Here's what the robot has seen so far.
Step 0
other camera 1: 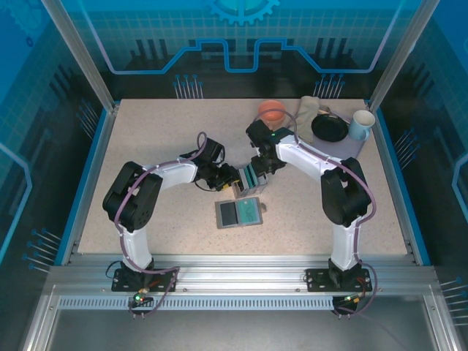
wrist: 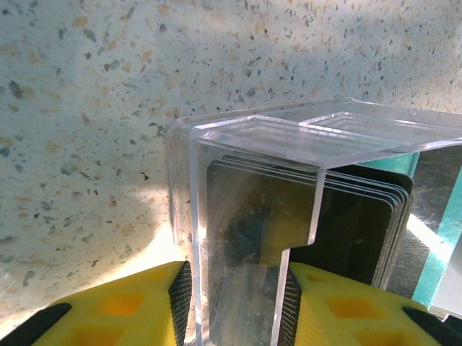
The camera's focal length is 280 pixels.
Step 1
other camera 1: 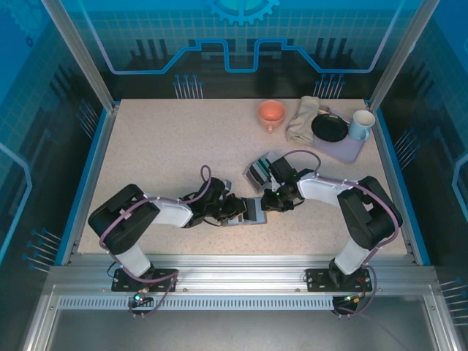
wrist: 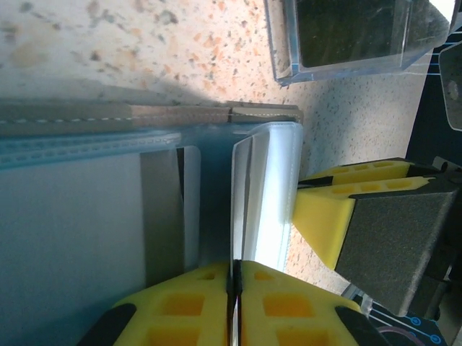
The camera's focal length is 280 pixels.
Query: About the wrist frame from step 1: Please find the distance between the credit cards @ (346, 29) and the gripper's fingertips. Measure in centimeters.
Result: about 10.0 centimetres
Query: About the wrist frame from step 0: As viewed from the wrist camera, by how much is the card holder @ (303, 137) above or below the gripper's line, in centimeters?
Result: up: 4.3 centimetres
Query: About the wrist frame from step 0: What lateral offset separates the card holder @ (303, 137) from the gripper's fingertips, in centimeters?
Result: right: 2.1 centimetres
